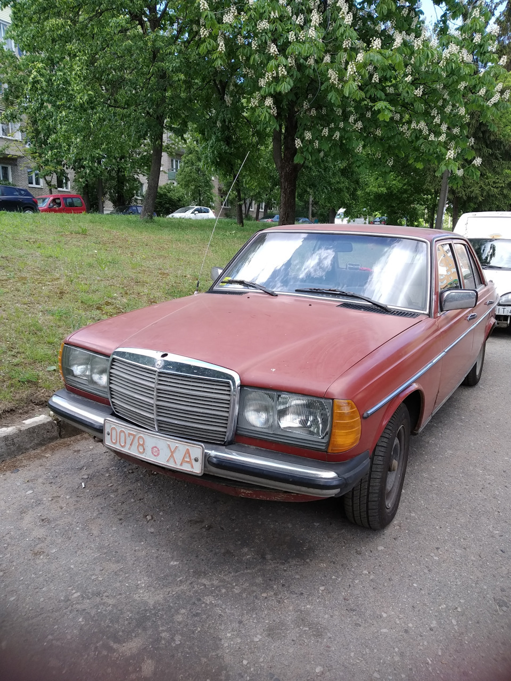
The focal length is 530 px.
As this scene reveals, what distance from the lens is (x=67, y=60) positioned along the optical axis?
14898 mm

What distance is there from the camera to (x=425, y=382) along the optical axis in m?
3.36

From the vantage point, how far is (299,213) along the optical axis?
6488cm

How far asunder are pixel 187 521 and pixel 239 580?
60 centimetres

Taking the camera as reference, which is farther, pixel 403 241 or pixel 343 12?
pixel 343 12

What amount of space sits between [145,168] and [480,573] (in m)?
32.5

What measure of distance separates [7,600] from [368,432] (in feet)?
6.09

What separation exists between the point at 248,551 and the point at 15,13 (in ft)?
61.5

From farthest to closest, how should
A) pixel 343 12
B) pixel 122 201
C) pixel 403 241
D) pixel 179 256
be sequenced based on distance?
pixel 122 201
pixel 179 256
pixel 343 12
pixel 403 241

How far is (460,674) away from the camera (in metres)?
2.08

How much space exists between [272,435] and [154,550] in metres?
0.97

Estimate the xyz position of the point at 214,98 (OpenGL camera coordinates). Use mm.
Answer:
(-1046, 6212, -13586)

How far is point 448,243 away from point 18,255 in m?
7.16

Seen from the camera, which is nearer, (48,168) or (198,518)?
(198,518)

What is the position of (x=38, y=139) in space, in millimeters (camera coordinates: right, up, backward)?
(-12195, 11299, -29672)

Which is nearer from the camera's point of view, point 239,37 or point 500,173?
point 239,37

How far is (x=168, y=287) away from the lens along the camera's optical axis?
8477mm

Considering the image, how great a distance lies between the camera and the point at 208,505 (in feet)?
10.8

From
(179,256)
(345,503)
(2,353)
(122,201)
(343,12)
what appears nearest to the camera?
(345,503)

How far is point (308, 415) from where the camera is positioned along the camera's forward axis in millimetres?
2436

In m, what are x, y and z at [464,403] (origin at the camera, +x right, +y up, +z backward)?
(2.13, -0.64, -5.39)

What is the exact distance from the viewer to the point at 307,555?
2.83 meters

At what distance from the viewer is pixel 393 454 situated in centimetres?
310
